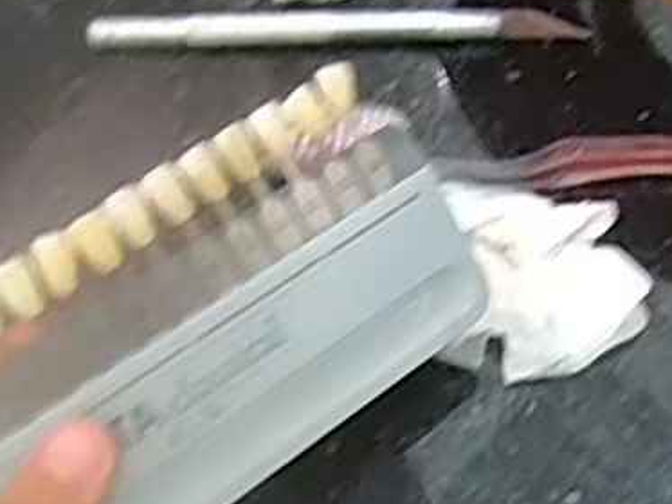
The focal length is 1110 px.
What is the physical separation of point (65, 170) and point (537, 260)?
13.4 cm

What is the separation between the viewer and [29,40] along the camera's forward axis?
33.2 cm

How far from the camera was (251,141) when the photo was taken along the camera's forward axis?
0.234 meters

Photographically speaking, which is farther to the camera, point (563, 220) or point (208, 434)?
point (563, 220)

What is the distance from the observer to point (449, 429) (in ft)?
0.902

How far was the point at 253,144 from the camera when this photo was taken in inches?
9.23

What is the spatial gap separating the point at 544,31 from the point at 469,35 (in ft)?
0.072

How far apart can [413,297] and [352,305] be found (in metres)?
0.014

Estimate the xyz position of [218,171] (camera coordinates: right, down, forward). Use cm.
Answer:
(-2.4, -1.6, 23.2)

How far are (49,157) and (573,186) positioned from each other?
5.70 inches

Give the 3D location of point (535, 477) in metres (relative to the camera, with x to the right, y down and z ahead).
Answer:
(0.049, 0.055, 0.267)

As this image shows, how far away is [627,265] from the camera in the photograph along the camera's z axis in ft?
0.914

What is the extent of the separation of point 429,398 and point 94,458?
0.094 m

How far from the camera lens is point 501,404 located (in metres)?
0.275

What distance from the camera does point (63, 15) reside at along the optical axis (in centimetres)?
33.3

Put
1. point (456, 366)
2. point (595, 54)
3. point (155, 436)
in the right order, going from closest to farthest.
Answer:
point (155, 436) < point (456, 366) < point (595, 54)

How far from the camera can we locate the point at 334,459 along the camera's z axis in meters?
0.277

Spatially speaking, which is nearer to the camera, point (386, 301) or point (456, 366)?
point (386, 301)

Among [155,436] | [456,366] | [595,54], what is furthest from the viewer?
[595,54]

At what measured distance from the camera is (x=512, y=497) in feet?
0.871

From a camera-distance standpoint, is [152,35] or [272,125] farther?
[152,35]

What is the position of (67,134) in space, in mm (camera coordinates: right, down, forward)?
(-74, -33, 323)

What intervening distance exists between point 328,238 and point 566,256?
70 millimetres
